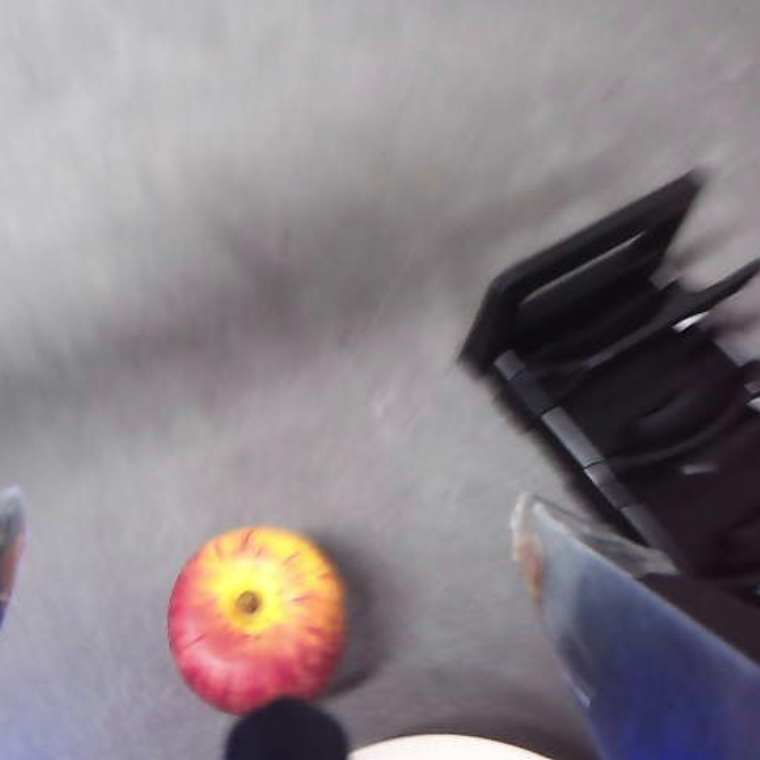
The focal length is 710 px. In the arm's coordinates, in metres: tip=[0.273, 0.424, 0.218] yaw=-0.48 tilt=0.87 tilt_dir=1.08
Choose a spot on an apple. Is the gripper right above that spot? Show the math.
Apple: at (258, 615)
Spot straight below the gripper: (263, 636)
Offset right in the picture ≈ -0.002 m
Offset up in the picture ≈ 0.008 m
Picture right, in the arm's axes = (cos(yaw), sin(yaw)) = (cos(-0.48), sin(-0.48)) = (0.887, -0.462)
Picture up, in the arm's axes = (-sin(yaw), cos(yaw)) = (0.462, 0.887)
Move = offset right × picture right + offset up × picture up = -0.002 × (0.887, -0.462) + 0.008 × (0.462, 0.887) = (0.002, 0.008) m
Target = tip + move = (0.273, 0.424) + (0.002, 0.008) = (0.275, 0.432) m
Distance to move = √(0.002² + 0.008²) = 0.008 m
Lined up (within 0.02 m)? 0.008 < 0.02, so yes
